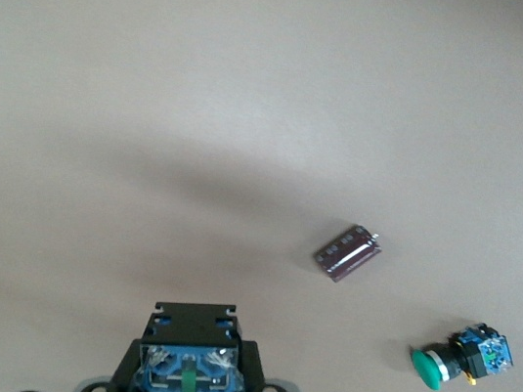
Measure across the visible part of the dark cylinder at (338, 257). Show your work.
True size ≈ 5.3 cm
Edge pixels: (321, 270), (371, 235)
Apparent size = √((371 - 321)² + (270 - 235)²) = 61 px
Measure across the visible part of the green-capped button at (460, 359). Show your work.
True size ≈ 8.2 cm
Edge pixels: (420, 375), (506, 342)
Apparent size = √((506 - 420)² + (375 - 342)²) = 92 px
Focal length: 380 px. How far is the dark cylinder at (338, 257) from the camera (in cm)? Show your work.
Distance from the camera = focal length · true size / apparent size = 380 · 5.3 / 61 = 33.0 cm
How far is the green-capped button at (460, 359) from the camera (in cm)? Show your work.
Distance from the camera = focal length · true size / apparent size = 380 · 8.2 / 92 = 33.9 cm
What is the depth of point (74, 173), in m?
0.36
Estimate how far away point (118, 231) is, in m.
0.37
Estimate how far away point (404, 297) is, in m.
0.37
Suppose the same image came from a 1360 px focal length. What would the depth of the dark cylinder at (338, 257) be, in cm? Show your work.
Distance from the camera = focal length · true size / apparent size = 1360 · 5.3 / 61 = 118.2 cm
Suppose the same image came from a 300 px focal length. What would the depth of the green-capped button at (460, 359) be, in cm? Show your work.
Distance from the camera = focal length · true size / apparent size = 300 · 8.2 / 92 = 26.7 cm
